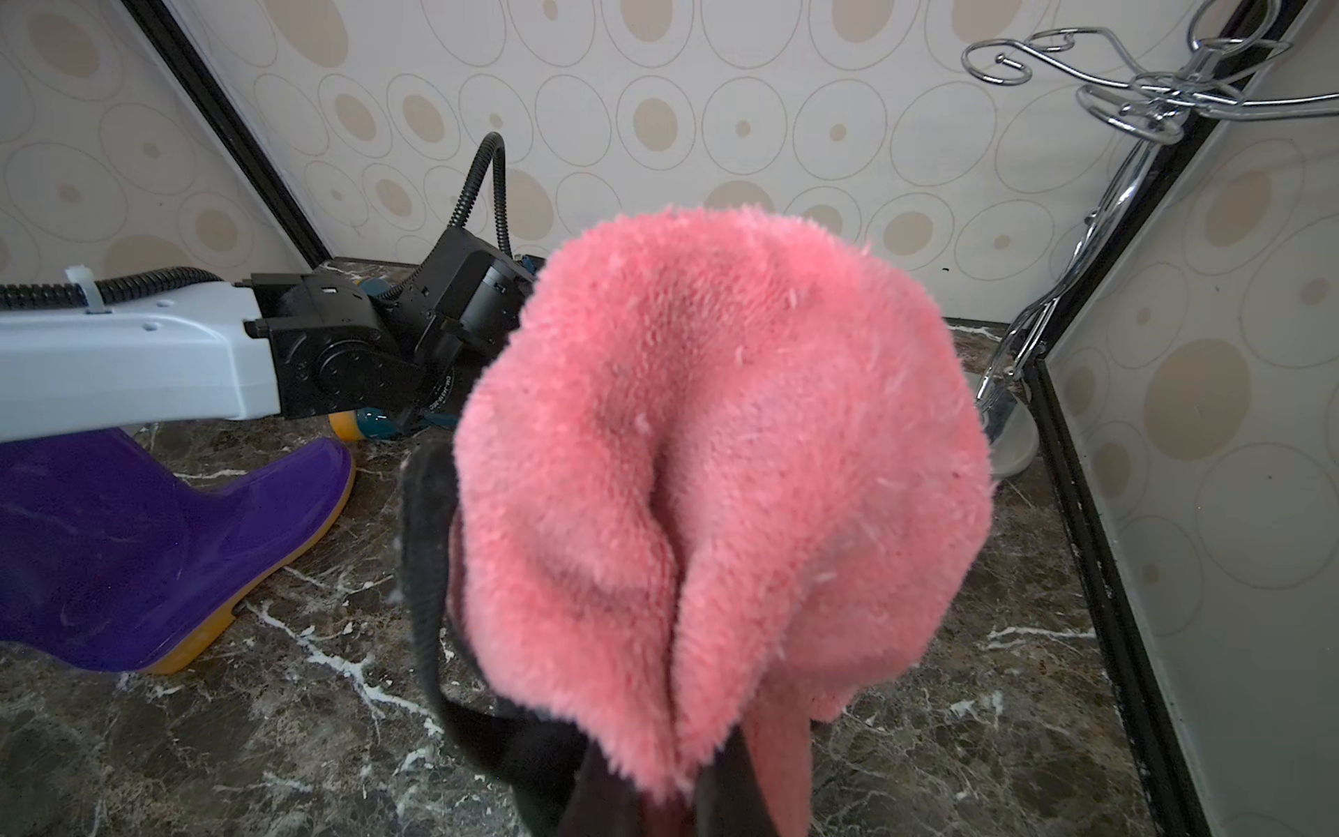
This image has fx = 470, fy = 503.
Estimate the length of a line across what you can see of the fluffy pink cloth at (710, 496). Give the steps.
Real span ≈ 9.0 cm
Edge pixels: (490, 368), (935, 628)
Span in the image = √((935 - 490)² + (628 - 368)²) = 515 px
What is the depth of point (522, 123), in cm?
62.9
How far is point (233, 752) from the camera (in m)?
0.391
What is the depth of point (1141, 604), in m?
0.454
